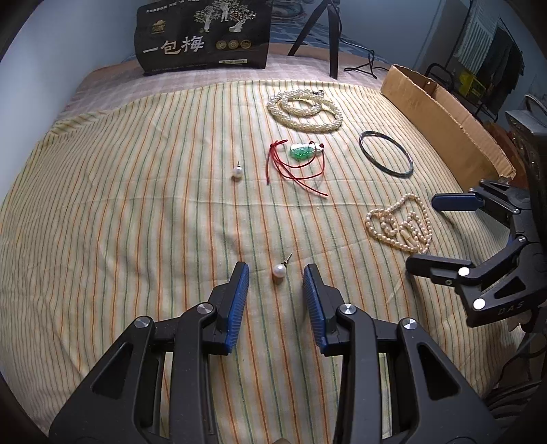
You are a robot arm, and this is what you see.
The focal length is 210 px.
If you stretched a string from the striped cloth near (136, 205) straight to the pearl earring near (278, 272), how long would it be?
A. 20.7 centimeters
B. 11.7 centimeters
B

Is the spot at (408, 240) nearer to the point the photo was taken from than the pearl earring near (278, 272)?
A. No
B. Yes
A

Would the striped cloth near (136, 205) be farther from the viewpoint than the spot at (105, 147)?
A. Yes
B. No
B

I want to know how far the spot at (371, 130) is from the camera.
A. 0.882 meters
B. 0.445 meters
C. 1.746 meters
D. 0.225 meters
D

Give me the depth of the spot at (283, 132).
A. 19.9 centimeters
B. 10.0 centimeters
A

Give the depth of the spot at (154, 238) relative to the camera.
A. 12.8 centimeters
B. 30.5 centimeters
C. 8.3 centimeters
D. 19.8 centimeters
A

